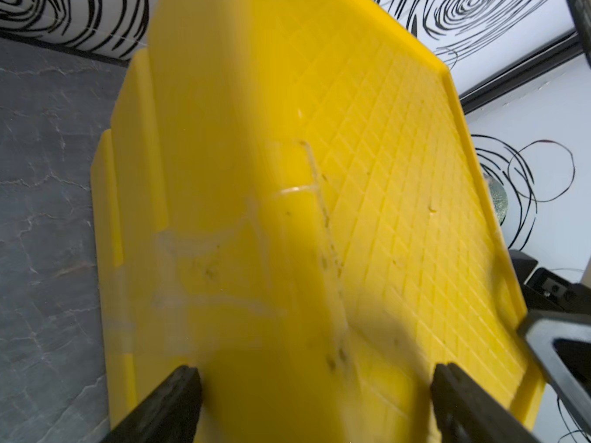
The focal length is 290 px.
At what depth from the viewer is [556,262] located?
23.27 inches

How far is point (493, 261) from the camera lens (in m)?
0.18

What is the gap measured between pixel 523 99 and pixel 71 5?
77.6cm

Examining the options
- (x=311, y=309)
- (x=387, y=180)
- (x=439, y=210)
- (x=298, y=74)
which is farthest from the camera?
(x=439, y=210)

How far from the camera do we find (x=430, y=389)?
99 millimetres

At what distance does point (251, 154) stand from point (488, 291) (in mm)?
158

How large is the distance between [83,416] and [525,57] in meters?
0.84

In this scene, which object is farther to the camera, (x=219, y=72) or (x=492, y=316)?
(x=492, y=316)

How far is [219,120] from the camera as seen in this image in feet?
0.29

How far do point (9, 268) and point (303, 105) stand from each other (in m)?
0.23

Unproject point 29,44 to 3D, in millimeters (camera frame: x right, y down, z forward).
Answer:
(-213, -135, 246)

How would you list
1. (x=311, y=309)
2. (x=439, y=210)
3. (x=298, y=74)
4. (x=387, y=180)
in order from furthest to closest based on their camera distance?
(x=439, y=210) > (x=387, y=180) > (x=298, y=74) > (x=311, y=309)

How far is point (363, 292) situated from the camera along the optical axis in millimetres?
96

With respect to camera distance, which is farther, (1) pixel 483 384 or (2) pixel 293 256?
(1) pixel 483 384

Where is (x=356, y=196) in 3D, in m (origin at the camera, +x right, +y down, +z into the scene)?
(0.022, -0.009, 0.104)

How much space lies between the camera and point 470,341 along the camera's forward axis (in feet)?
0.44

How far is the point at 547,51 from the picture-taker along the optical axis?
54.1 cm

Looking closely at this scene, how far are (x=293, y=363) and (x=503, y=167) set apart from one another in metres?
0.76

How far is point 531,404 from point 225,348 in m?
0.16

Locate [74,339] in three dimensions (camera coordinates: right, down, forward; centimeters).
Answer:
(-15.2, 7.6, 21.7)

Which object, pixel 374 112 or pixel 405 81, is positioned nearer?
pixel 374 112

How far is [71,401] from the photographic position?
0.685ft

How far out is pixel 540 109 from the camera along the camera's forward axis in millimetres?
581
